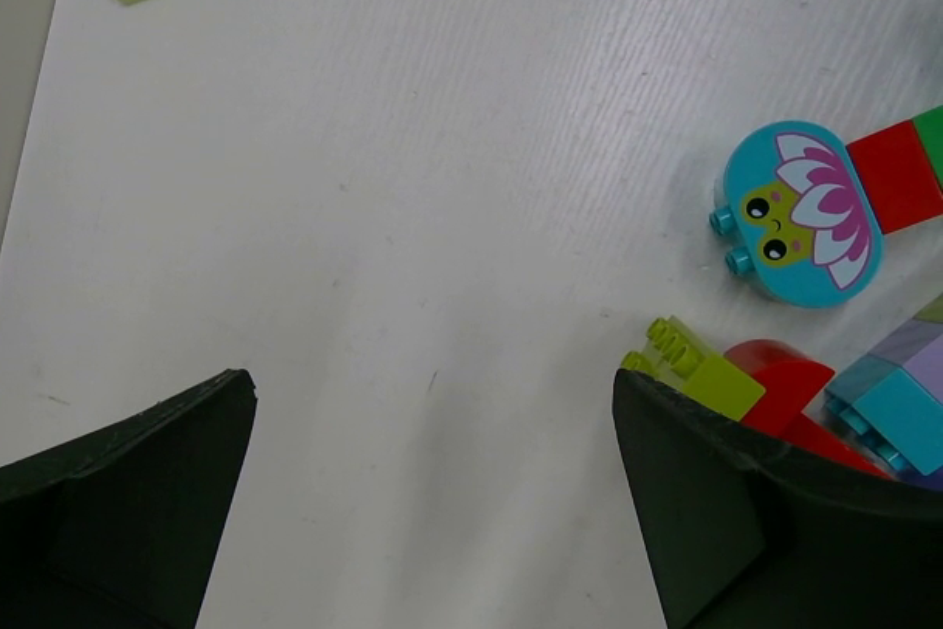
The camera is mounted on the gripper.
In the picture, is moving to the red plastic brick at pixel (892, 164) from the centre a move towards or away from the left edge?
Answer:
away from
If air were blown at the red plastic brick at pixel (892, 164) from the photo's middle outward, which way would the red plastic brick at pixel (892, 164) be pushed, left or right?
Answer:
right
